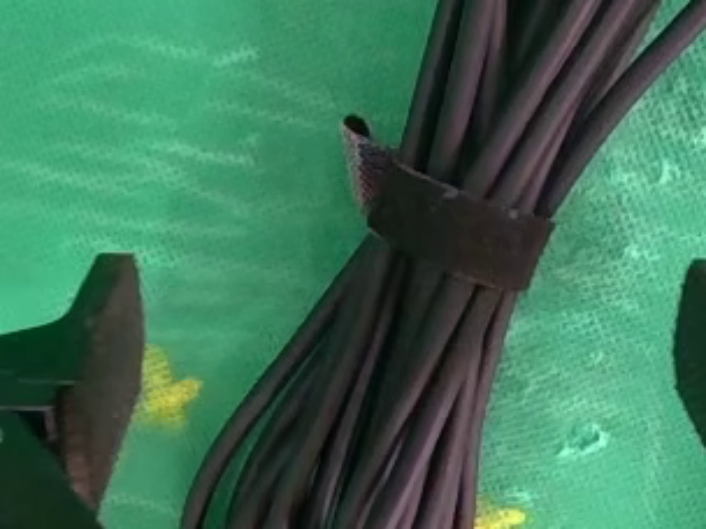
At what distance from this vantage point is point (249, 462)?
171 millimetres

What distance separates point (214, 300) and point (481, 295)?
4.7 cm

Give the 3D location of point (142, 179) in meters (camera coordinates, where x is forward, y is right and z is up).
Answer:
(0.167, -0.035, 0.014)

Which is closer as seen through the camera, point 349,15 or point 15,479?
point 15,479

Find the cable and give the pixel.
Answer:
[463,223]

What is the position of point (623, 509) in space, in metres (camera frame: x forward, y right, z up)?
(0.179, 0.048, -0.043)

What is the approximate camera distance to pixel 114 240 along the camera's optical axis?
0.556 ft

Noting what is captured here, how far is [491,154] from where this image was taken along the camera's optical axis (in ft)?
0.48

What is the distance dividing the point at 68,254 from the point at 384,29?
6.5cm

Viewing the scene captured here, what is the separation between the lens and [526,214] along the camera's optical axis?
147 millimetres

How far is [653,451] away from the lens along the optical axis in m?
0.18

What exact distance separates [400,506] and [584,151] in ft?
0.20

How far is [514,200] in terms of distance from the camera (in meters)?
0.15

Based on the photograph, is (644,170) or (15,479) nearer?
(15,479)

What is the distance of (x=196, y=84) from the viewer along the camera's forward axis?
16.3 centimetres

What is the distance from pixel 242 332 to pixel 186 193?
0.084 feet

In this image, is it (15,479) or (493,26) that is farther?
(493,26)

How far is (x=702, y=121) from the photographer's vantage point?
0.528ft
